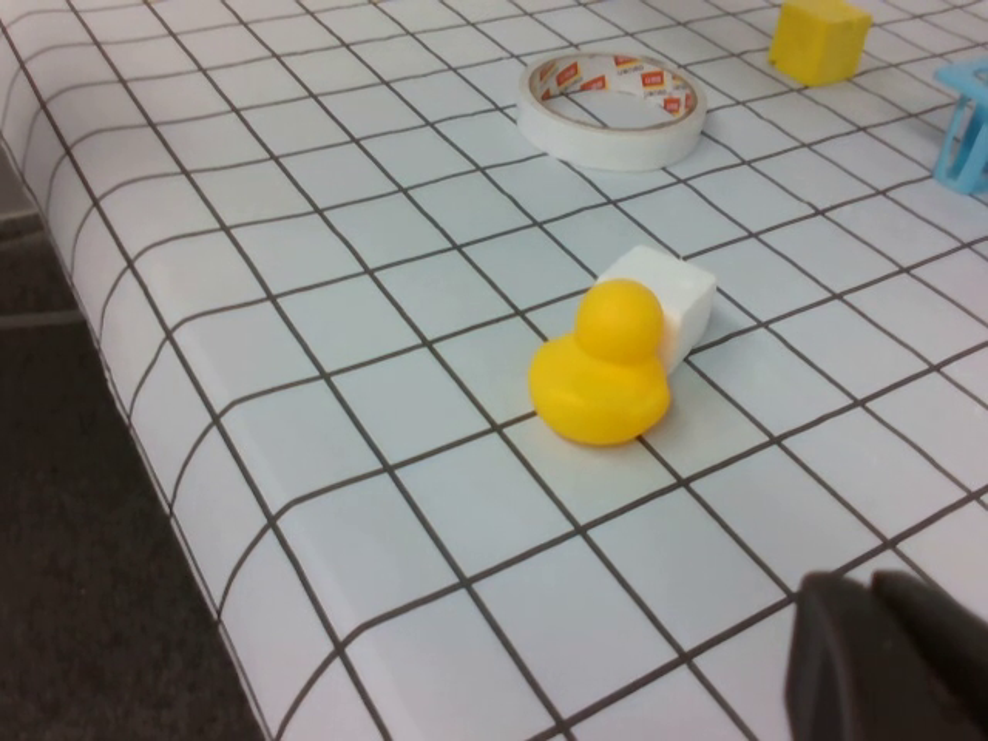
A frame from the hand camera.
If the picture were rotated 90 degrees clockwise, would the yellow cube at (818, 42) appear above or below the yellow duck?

Below.

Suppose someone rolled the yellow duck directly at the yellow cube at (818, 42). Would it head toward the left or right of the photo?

Right.

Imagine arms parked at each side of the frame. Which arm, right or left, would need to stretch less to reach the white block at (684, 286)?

Right.

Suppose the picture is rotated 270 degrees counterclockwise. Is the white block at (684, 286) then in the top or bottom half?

Bottom.

